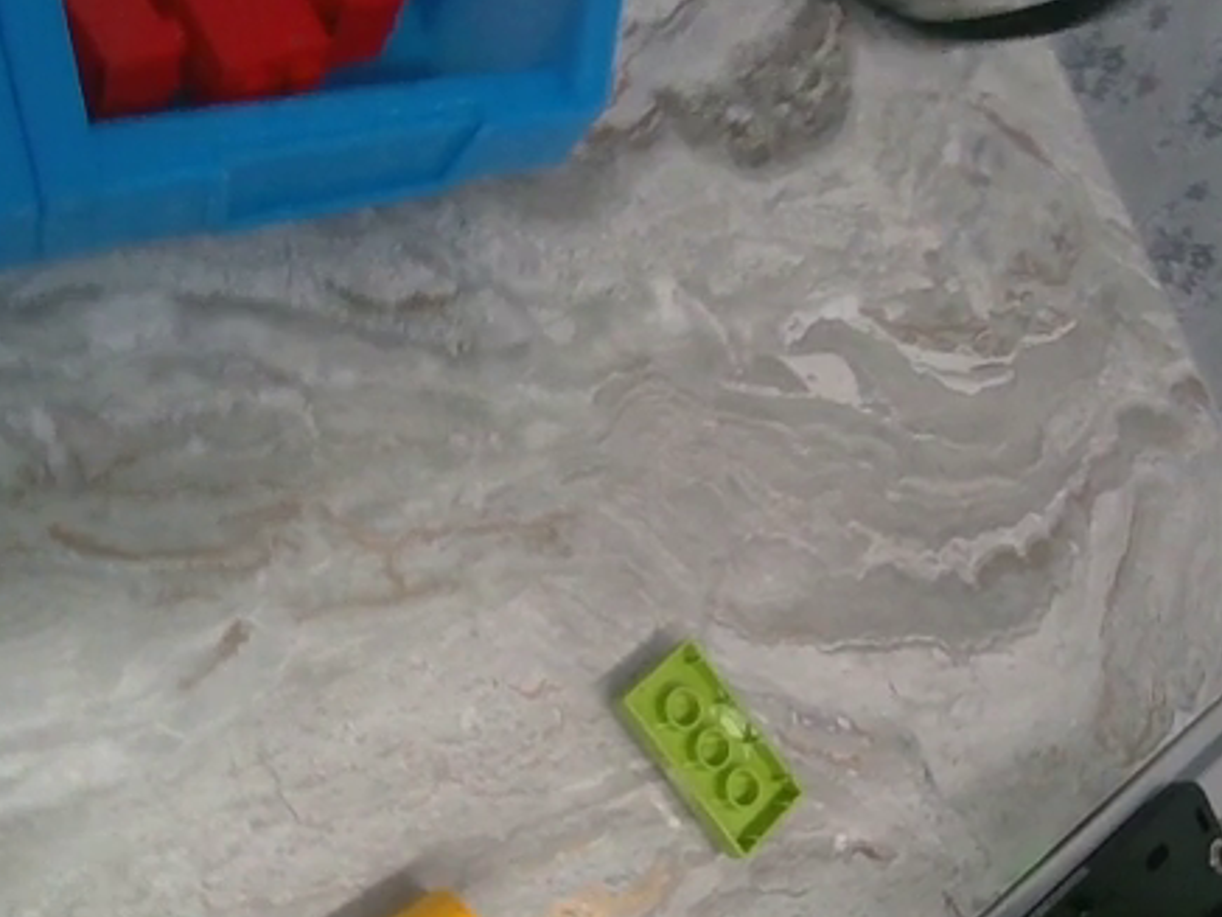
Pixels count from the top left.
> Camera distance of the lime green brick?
34.6cm.
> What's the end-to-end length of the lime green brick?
6.3cm.
